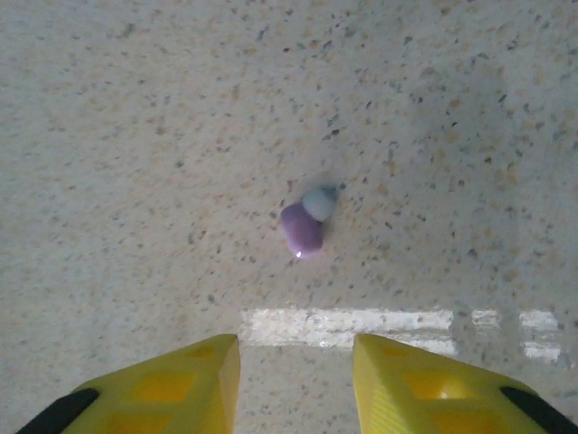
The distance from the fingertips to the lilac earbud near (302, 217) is 5.3 centimetres.
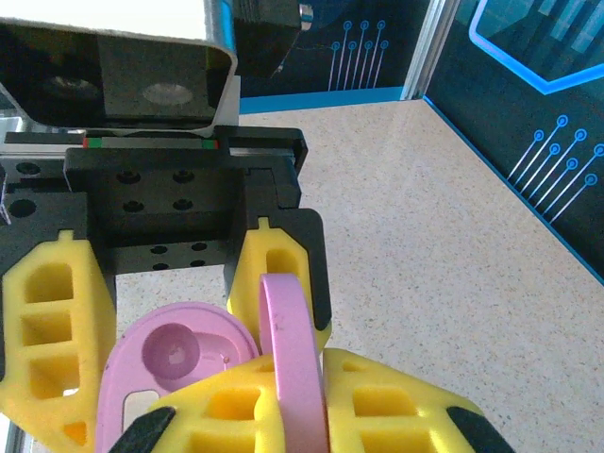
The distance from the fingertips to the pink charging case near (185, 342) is 3.5 centimetres.
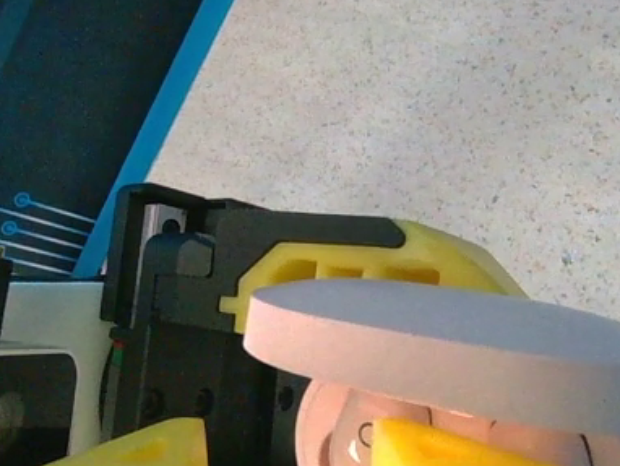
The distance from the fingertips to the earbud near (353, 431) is 1.1 centimetres.
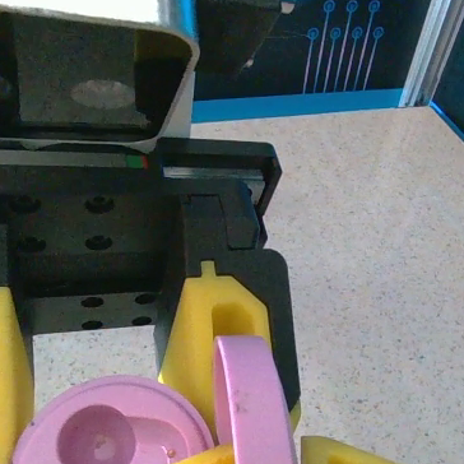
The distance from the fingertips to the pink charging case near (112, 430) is 3.6 centimetres.
